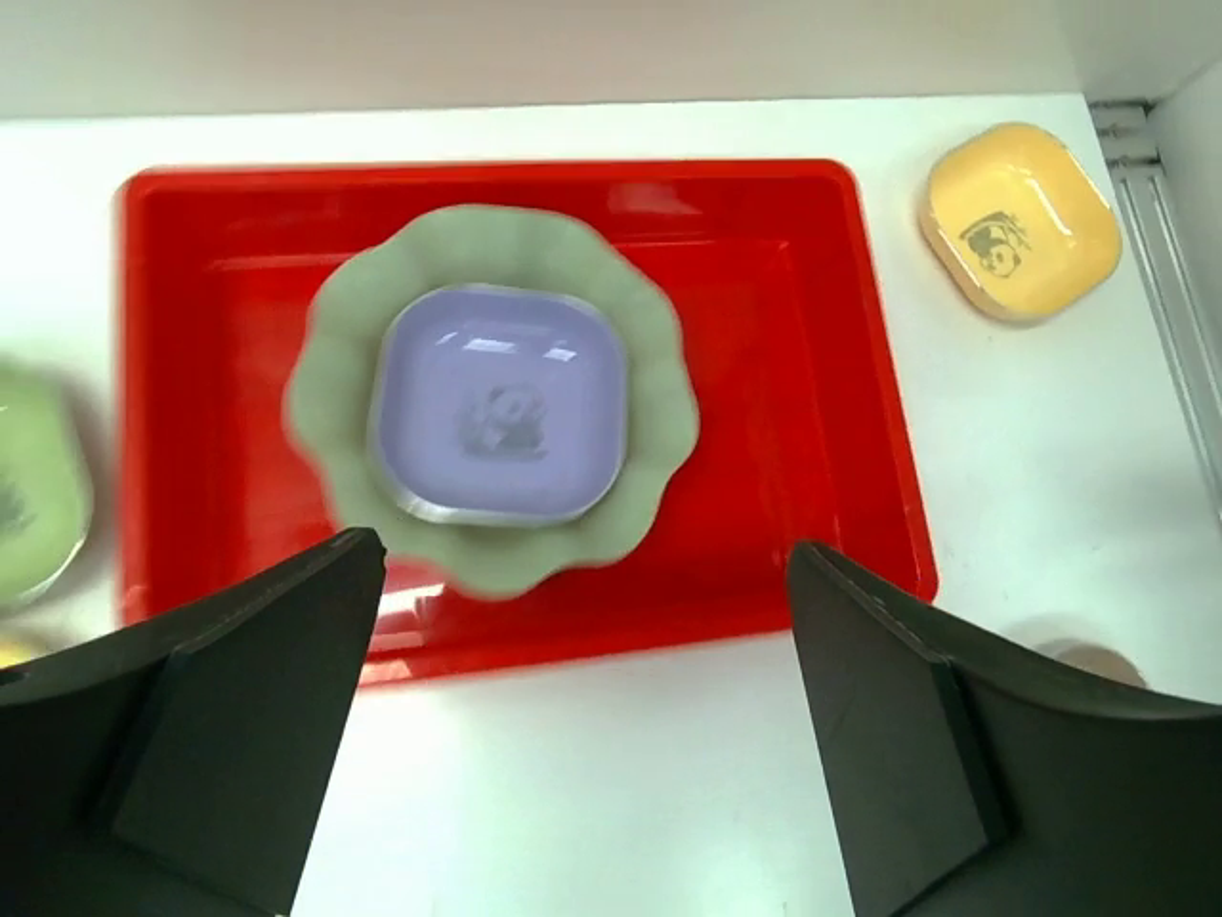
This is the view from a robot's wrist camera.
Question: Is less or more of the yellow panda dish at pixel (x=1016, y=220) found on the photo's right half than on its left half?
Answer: More

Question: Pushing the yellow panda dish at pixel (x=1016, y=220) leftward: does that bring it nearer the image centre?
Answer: Yes

